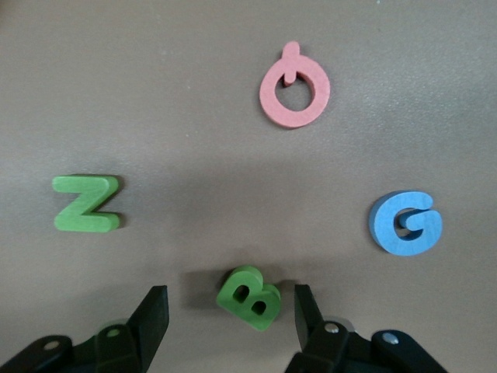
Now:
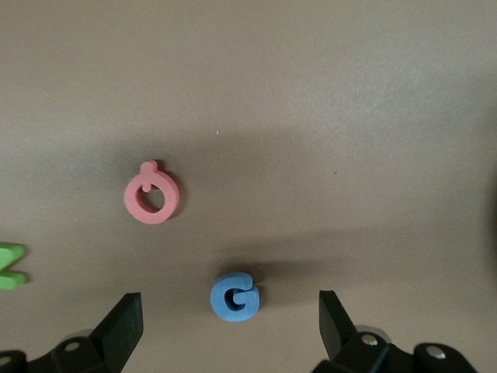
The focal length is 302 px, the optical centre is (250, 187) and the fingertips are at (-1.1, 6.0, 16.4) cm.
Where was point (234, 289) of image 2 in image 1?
[408, 209]
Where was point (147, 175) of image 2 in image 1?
[292, 59]
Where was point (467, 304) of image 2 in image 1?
out of view
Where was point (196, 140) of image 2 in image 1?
[349, 13]
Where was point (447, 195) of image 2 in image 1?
out of view
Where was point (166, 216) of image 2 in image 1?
[316, 114]
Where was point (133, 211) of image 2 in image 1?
[271, 111]
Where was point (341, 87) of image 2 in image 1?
out of view
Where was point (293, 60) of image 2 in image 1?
out of view
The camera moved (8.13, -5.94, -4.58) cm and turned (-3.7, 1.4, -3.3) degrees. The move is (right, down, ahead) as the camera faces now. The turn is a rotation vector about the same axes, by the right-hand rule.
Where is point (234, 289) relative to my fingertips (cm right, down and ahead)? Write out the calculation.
In image 1: (408, 209)
Lens distortion: small
Corrected for the turn = (408, 209) rotated by (3.7, -1.4, 3.3) degrees = (397, 198)
Disparity in x = 397 - 234 = 163 px
Pixels from centre = 397 - 250 = 147 px
Depth = (focal length * move right - pixels from centre * move ahead) / disparity = (302 * 8.13 - 147 * (-4.58)) / 163 = (2455.26 - (-673.26)) / 163 = 3128.52 / 163 = 19.2 cm
Right of the camera = (x - centre x) * depth / focal length = (234 - 250) * 19.2 / 302 = -1.0 cm
Down from the camera = (y - centre y) * depth / focal length = (289 - 187) * 19.2 / 302 = 6.5 cm
From the fingertips = (right, down, depth) - fingertips = (-1.0, 6.5, 19.2) - (-1.1, 6.0, 16.4) = (0.1, 0.5, 2.8) cm
Would the fingertips close on that exact spot? no
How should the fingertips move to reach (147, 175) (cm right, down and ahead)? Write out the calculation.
In image 1: (292, 59)
Lens distortion: small
Corrected for the turn = (292, 59) rotated by (3.7, -1.4, 3.3) degrees = (294, 38)
Disparity in x = 294 - 147 = 147 px
Pixels from centre = 294 - 250 = 44 px
Depth = (focal length * move right - pixels from centre * move ahead) / disparity = (302 * 8.13 - 44 * (-4.58)) / 147 = (2455.26 - (-201.52)) / 147 = 2656.78 / 147 = 18.1 cm
Right of the camera = (x - centre x) * depth / focal length = (147 - 250) * 18.1 / 302 = -6.2 cm
Down from the camera = (y - centre y) * depth / focal length = (175 - 187) * 18.1 / 302 = -0.7 cm
From the fingertips = (right, down, depth) - fingertips = (-6.2, -0.7, 18.1) - (-1.1, 6.0, 16.4) = (-5.1, -6.7, 1.7) cm
Would the fingertips close on that exact spot? no
